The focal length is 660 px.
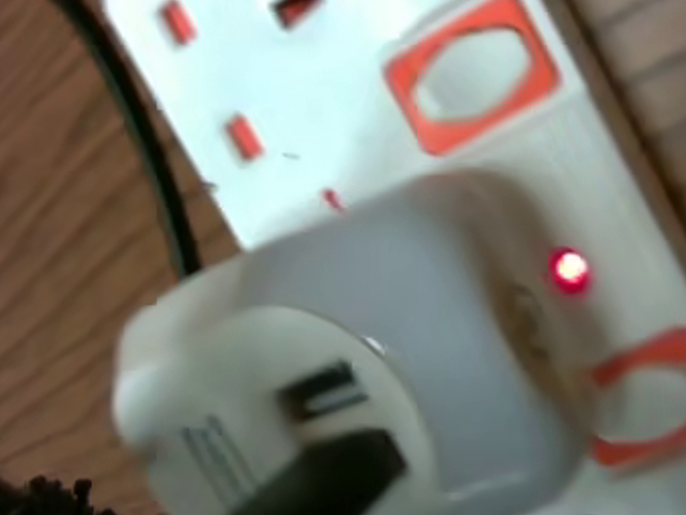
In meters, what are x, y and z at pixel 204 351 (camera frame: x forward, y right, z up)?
(0.086, -0.017, -0.012)

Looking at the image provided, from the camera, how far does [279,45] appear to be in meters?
0.10

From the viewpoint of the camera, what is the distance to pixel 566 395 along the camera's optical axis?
0.07m

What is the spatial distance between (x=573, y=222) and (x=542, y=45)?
25 millimetres

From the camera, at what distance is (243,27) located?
0.355ft

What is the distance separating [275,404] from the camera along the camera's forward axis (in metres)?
0.08

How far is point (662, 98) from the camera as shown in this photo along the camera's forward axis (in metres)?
0.10

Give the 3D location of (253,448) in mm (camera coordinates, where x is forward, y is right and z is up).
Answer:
(87, -11, -25)

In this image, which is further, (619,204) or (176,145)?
(176,145)

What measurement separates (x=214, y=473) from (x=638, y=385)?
0.204 ft

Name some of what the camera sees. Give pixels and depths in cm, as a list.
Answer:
- white adapter (375,373): 7.3 cm
- socket (660,220): 9.3 cm
- small red light (573,271): 9.3 cm

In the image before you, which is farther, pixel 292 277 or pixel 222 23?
pixel 222 23

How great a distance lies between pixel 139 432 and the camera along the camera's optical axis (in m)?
0.10

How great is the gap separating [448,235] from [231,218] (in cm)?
5.8

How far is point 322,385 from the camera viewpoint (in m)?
0.08

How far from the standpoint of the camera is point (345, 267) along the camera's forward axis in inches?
2.94

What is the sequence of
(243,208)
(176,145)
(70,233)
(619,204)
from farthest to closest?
1. (70,233)
2. (176,145)
3. (243,208)
4. (619,204)
